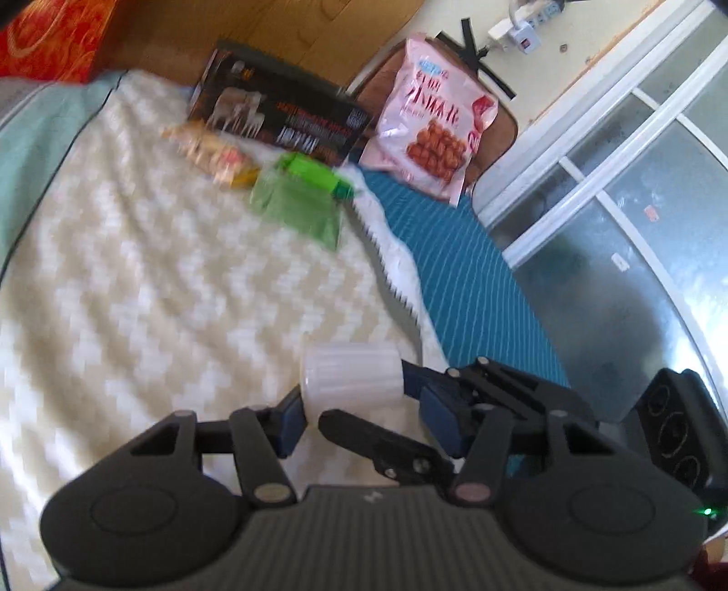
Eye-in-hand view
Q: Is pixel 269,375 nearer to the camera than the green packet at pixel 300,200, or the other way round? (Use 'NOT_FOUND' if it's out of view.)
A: pixel 269,375
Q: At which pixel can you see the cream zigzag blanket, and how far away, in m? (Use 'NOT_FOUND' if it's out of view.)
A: 159,273, 0.161 metres
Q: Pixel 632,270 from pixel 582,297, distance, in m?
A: approx. 0.117 metres
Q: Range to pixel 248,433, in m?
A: approx. 0.082 metres
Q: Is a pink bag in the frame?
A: yes
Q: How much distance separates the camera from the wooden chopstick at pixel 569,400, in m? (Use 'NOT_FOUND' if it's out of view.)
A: NOT_FOUND
